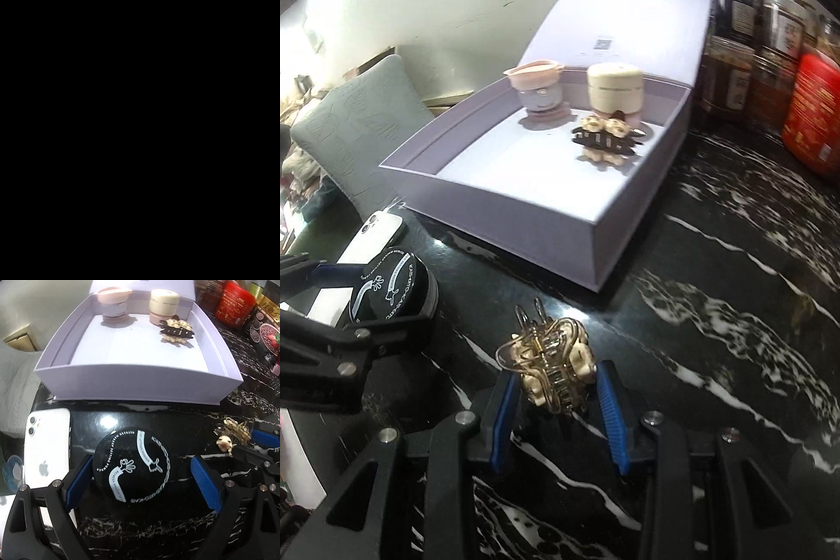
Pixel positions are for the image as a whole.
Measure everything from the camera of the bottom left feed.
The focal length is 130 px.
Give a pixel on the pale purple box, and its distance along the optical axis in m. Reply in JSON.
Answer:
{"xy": [139, 381], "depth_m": 0.115}

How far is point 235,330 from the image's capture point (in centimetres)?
24.7

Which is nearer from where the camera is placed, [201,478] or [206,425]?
[201,478]

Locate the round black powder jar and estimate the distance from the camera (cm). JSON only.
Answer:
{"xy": [131, 465], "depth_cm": 9.7}

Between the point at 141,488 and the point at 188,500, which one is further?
the point at 188,500

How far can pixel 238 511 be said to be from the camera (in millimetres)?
41

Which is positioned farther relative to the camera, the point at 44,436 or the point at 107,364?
the point at 44,436

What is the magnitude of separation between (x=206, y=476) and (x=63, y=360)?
0.648ft

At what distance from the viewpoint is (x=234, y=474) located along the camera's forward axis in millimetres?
125

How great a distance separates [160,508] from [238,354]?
0.314 m

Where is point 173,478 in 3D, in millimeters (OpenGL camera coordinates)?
(33, -59, -123)

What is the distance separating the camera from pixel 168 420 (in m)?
0.142

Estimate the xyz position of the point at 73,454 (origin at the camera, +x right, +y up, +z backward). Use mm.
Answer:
(-70, -36, -123)

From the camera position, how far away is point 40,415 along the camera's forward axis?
0.126 meters

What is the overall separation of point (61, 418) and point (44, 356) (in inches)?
2.82

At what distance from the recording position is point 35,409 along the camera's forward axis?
5.31 inches

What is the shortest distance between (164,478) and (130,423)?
66 millimetres

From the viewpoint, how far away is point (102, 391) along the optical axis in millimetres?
129

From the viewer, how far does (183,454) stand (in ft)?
0.431
